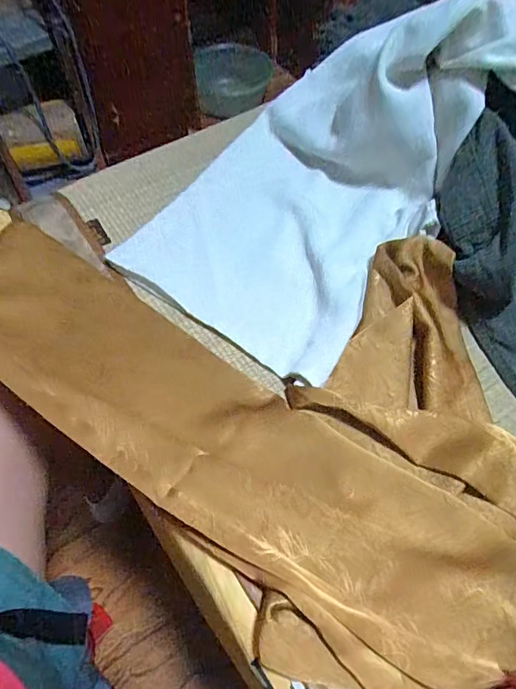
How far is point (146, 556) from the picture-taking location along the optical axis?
78.3cm

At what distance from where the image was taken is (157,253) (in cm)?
53.3

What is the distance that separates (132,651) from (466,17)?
92.8 centimetres

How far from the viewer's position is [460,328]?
1.579 ft

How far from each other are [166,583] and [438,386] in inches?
24.17

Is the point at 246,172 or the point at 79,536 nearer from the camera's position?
the point at 246,172

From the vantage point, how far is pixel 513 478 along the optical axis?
0.36 m

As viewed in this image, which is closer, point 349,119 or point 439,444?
point 439,444

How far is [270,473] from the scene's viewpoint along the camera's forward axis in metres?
0.39

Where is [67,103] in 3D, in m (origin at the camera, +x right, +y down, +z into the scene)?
(-0.401, -0.484, 1.076)

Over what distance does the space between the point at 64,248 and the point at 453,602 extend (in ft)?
1.60

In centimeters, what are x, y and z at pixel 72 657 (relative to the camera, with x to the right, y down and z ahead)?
(-19.9, 34.0, 45.0)

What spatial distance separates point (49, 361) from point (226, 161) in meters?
0.32

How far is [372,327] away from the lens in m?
0.45

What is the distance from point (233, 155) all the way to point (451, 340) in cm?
34.2

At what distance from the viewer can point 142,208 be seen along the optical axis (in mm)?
557

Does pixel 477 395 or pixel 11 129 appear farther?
pixel 11 129

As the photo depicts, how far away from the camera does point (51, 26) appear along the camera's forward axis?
930 millimetres

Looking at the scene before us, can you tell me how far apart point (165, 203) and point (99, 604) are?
0.66 meters

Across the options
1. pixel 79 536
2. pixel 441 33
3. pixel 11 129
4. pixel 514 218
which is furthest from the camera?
pixel 11 129

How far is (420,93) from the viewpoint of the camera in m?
0.51

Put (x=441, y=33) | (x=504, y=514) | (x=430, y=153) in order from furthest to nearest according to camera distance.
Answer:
(x=430, y=153)
(x=441, y=33)
(x=504, y=514)

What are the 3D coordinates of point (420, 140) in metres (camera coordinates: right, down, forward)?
(0.172, -0.203, 0.529)
